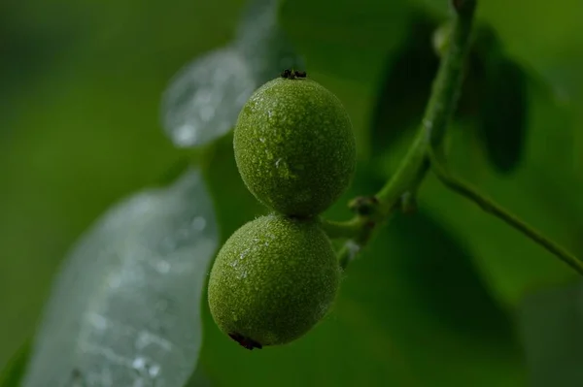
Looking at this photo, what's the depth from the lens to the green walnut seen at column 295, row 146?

29.2 cm.

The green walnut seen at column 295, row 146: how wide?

2.9 cm.

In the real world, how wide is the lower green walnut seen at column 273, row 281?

2.9 cm.

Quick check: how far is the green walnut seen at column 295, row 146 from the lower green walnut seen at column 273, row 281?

3.3 cm.

